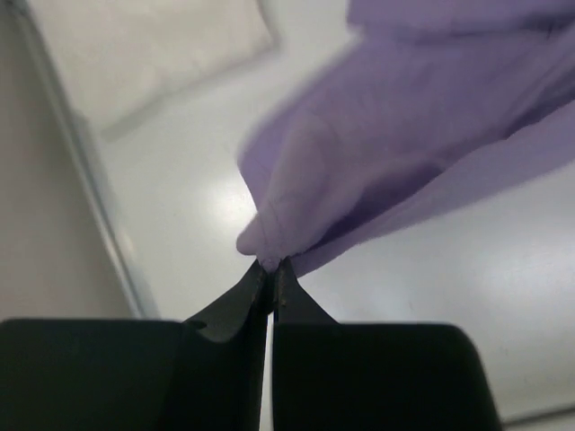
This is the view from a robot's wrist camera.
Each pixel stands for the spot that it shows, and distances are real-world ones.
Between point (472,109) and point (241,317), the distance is 37.3 cm.
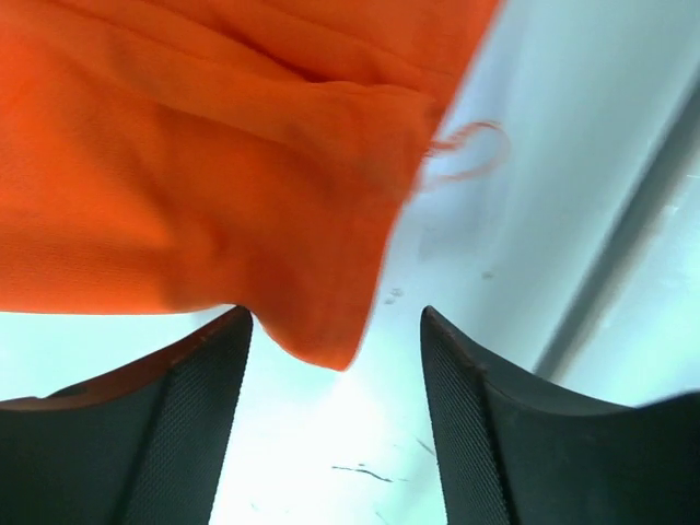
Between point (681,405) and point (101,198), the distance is 14.4 cm.
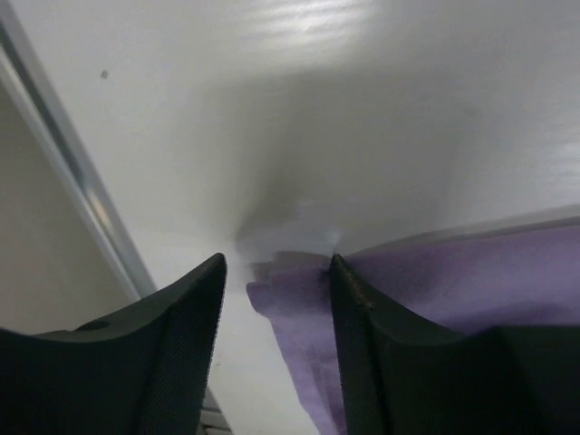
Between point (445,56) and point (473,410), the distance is 9.4 cm.
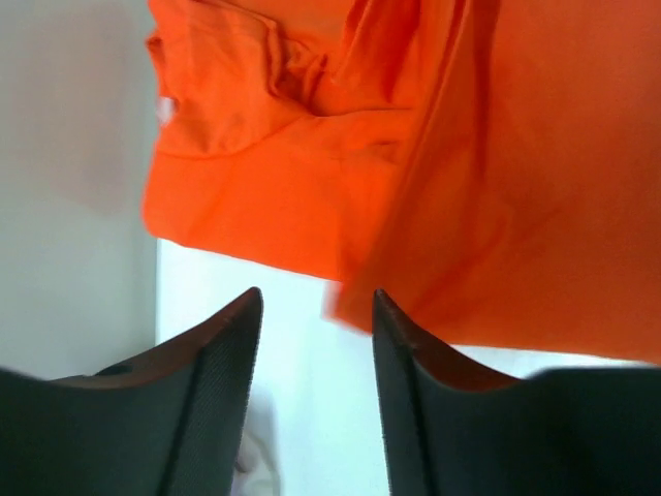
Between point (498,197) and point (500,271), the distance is 3.5 cm.
